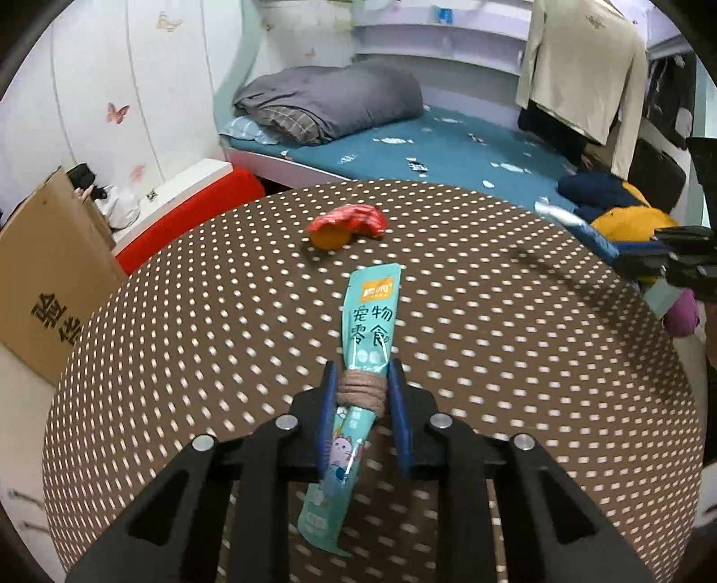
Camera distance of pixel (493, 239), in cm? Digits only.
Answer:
19.8
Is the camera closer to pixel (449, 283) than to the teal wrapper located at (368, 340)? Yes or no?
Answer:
No
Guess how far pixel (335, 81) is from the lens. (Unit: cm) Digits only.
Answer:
96.8
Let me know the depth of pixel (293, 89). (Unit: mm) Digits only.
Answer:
936
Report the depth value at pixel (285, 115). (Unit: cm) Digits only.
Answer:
90.5
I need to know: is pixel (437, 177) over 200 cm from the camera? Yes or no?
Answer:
No
